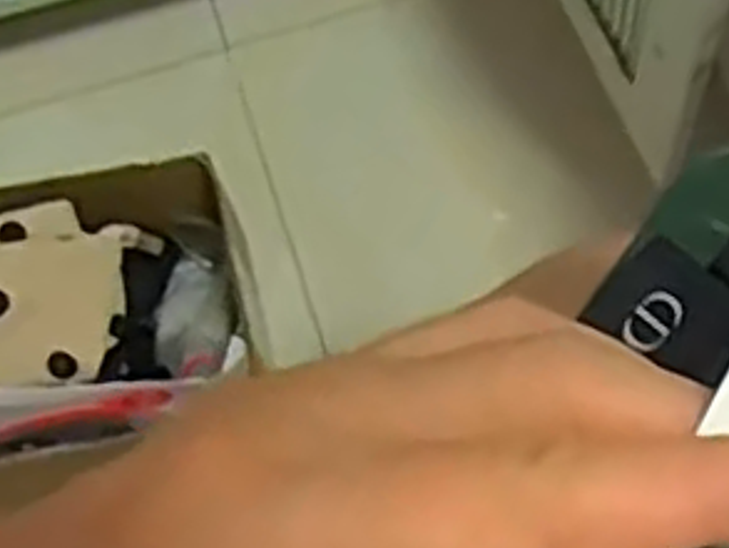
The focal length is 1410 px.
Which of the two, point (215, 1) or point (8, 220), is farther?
point (215, 1)

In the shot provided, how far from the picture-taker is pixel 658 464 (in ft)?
0.604

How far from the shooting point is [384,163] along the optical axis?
966 mm

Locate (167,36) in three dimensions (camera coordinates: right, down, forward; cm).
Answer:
(-12.2, -15.0, 91.0)

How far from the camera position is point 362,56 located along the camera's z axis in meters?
0.928

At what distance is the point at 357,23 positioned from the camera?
0.919 m

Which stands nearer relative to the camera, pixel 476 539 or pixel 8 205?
pixel 476 539

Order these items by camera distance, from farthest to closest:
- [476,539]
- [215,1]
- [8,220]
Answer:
[215,1], [8,220], [476,539]

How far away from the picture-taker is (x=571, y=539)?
183mm

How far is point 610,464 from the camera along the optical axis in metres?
0.184

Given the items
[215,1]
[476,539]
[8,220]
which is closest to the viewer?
[476,539]

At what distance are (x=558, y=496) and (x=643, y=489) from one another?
0.46 inches

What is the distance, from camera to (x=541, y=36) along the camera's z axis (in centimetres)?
95.1

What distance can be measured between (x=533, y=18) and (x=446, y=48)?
0.207 feet

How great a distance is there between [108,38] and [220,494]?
2.487ft

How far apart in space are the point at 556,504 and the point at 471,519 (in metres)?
0.011

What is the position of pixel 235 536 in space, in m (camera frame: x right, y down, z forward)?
(-0.016, 0.034, 0.184)

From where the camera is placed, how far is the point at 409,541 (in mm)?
183

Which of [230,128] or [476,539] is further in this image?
[230,128]

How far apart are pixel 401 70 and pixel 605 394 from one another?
2.489ft

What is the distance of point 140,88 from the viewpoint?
0.917 metres

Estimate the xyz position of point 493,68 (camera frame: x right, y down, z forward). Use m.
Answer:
(0.088, -0.140, 0.957)

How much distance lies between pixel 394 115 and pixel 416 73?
32 millimetres
